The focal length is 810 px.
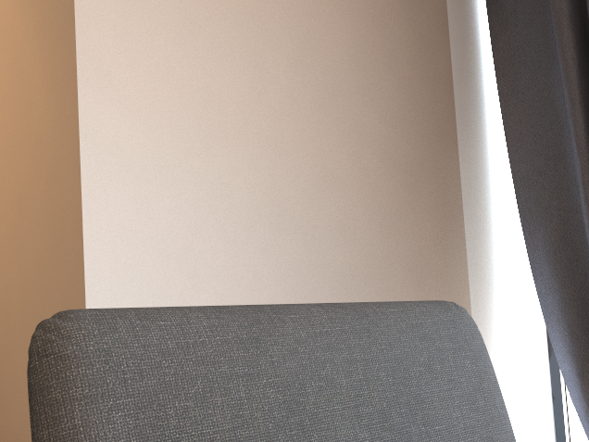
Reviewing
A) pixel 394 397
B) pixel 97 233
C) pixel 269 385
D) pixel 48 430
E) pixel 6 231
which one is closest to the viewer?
pixel 48 430

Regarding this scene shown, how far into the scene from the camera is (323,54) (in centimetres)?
233

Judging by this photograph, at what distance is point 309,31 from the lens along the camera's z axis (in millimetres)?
2305

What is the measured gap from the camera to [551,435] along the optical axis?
2.86 metres

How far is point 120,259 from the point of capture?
5.92 ft

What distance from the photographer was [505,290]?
2.78 meters

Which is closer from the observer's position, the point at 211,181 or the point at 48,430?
the point at 48,430

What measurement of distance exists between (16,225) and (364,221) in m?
0.89

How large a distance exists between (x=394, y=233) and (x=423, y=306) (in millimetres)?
1782

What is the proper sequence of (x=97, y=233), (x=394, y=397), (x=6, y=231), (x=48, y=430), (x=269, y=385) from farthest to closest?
(x=6, y=231) → (x=97, y=233) → (x=394, y=397) → (x=269, y=385) → (x=48, y=430)

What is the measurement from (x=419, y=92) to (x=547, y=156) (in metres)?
0.57

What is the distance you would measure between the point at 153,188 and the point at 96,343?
1.44 meters

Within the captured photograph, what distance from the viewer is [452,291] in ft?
8.45

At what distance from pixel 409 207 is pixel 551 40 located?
0.90 meters

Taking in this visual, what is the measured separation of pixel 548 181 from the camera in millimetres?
2805

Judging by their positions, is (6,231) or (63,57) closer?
(63,57)

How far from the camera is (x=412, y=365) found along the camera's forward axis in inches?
23.4

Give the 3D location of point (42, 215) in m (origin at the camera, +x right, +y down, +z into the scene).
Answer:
(-0.55, -0.01, 1.92)

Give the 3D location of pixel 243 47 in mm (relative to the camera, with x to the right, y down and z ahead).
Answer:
(-122, -434, 2131)

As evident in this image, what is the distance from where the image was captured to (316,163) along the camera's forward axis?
224cm

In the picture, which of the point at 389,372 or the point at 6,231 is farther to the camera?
the point at 6,231

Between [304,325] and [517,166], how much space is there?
2441mm

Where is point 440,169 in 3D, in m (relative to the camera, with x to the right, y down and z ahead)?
(0.47, -0.17, 2.63)
